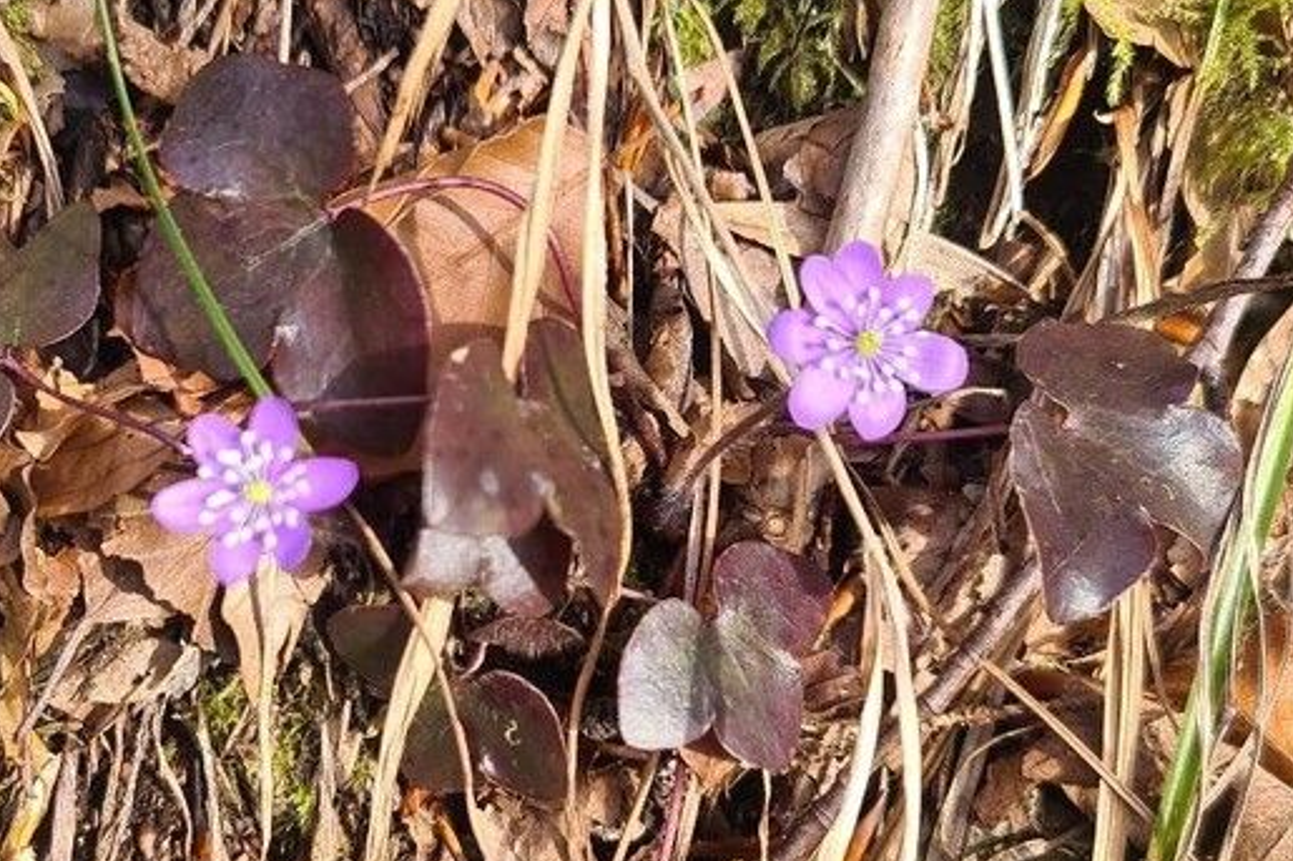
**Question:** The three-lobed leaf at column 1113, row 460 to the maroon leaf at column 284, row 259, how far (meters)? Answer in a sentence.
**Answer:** The 3D distance between the three-lobed leaf at column 1113, row 460 and the maroon leaf at column 284, row 259 comes to 0.115 m.

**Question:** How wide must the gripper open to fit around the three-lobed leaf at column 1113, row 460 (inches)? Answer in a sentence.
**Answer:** The physical width of the three-lobed leaf at column 1113, row 460 comes out to 1.5 in.

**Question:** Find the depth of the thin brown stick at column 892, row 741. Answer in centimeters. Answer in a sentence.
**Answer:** The estimated depth of the thin brown stick at column 892, row 741 from the camera is 32.4 cm.

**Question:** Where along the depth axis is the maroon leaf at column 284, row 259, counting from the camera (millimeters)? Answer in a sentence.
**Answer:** From the viewpoint of this photo, the maroon leaf at column 284, row 259 is 308 mm away.

